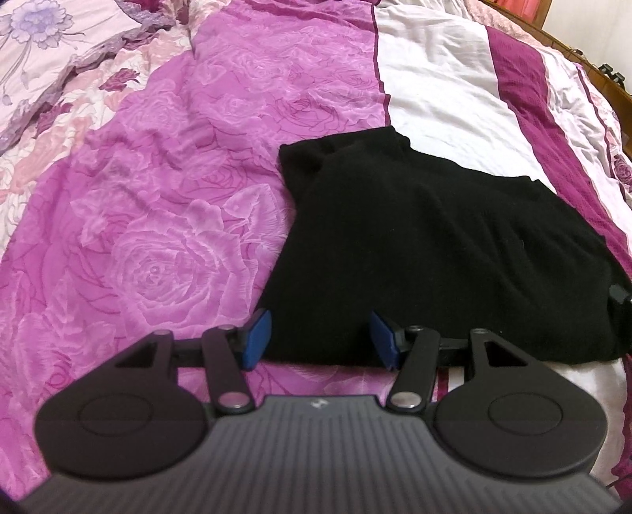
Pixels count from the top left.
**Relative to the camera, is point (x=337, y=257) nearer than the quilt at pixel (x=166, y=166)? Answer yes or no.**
Yes.

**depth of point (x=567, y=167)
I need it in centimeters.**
Relative to the camera, point (x=567, y=167) sits at a depth of 40.1 cm.

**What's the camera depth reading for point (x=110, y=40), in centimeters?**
Along the camera's viewing axis, point (x=110, y=40) is 44.3 cm out.

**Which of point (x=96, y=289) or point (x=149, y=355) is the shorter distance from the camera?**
Depth-wise, of point (x=96, y=289) and point (x=149, y=355), the nearer is point (x=149, y=355).

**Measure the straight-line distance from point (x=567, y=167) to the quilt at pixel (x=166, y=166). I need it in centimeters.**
The Euclidean distance from point (x=567, y=167) to the quilt at pixel (x=166, y=166) measures 64.9 cm.

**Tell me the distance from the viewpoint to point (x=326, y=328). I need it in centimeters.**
The image puts point (x=326, y=328) at a depth of 17.8 cm.

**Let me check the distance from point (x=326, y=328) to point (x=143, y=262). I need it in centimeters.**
The actual distance between point (x=326, y=328) and point (x=143, y=262) is close to 14.5 cm.

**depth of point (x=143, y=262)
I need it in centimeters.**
Seen from the camera, point (x=143, y=262) lies at a depth of 19.5 cm.

